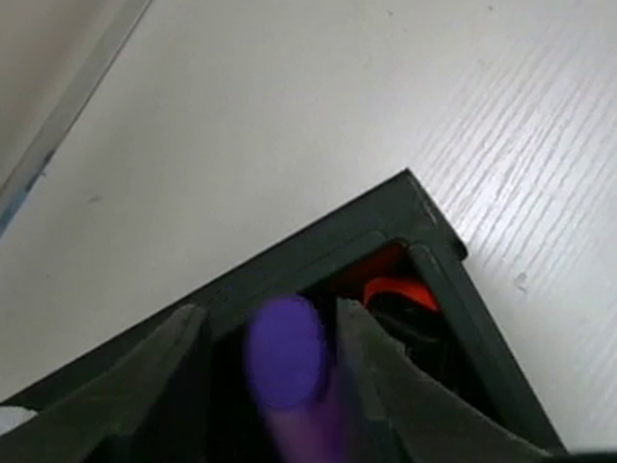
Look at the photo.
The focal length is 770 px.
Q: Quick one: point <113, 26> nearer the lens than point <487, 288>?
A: No
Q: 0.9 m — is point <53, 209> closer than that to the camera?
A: Yes
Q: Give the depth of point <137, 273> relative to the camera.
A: Depth: 0.370 m.
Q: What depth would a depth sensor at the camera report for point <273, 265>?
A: I'd say 0.209 m.
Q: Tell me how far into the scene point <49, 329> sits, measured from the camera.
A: Estimated at 0.380 m.
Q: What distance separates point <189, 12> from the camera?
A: I'd say 0.386 m.
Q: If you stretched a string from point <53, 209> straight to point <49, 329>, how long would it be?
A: Just about 0.061 m.
